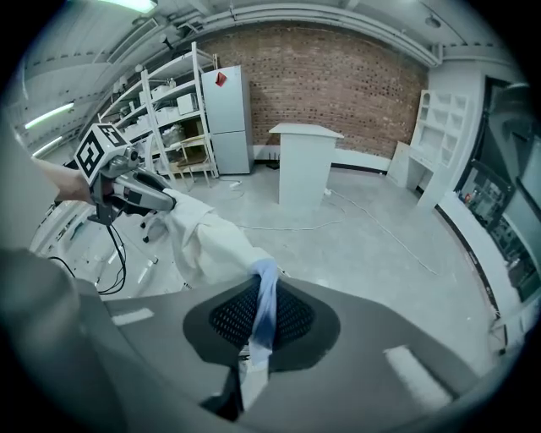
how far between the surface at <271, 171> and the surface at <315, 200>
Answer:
1.02 m.
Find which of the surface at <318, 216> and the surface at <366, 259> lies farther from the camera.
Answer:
The surface at <318, 216>.
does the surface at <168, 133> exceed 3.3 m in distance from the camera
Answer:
No.
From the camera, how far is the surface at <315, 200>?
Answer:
1.27 m.
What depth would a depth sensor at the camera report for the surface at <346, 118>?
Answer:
1.63 m.
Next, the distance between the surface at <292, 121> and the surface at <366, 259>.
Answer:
2.14 m.
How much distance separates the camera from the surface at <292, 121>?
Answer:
1.81 m.
